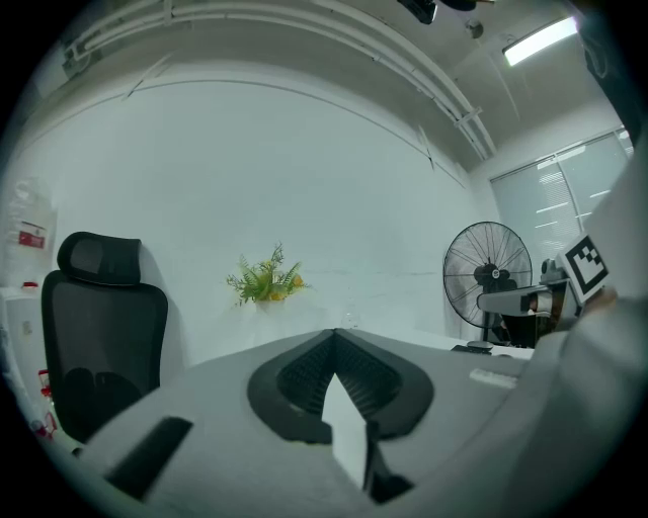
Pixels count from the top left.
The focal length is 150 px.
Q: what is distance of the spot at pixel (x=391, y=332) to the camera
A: The camera is 0.668 m from the spot at pixel (x=391, y=332).
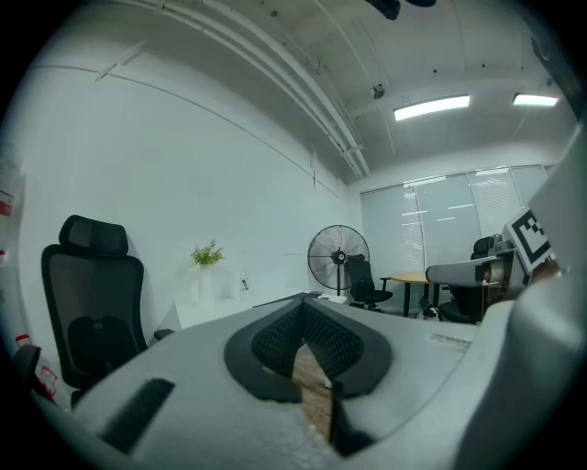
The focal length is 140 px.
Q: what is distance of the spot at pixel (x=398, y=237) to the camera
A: The camera is 2.205 m from the spot at pixel (x=398, y=237).
